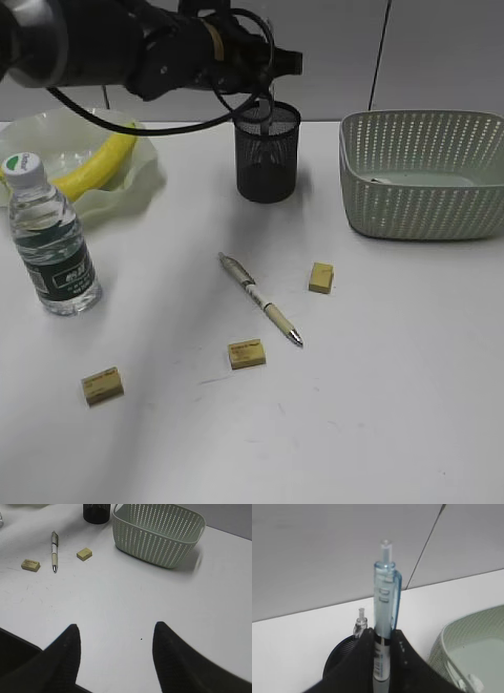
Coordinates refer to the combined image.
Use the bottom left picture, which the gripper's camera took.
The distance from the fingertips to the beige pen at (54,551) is 40.5 centimeters.
